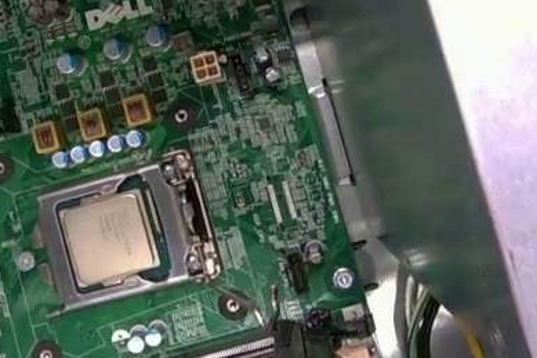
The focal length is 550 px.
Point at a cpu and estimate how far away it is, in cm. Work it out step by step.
Pixel: (108, 239)
Edges: (98, 197), (121, 281)
Apparent size = √((121 − 98)² + (281 − 197)²) = 87 px
True size ≈ 3.3 cm
Distance = focal length × true size ÷ apparent size = 550 × 3.3 ÷ 87 = 20.9 cm
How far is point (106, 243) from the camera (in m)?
0.206
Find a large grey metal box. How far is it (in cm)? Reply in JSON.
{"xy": [515, 80], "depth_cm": 7.0}
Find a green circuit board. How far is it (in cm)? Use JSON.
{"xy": [102, 192], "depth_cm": 20.9}
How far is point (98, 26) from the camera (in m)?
0.216
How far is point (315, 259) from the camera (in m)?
0.205
